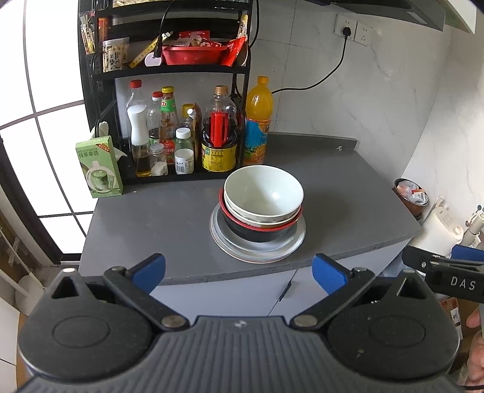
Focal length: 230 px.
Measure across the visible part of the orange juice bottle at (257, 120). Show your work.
Real size: about 6.6 cm
Edges: (246, 120), (270, 121)
Apparent size = sqrt((270 - 246)^2 + (121 - 120)^2) = 24 px
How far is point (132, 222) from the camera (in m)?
0.492
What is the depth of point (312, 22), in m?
0.540
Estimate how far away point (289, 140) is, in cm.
83.8
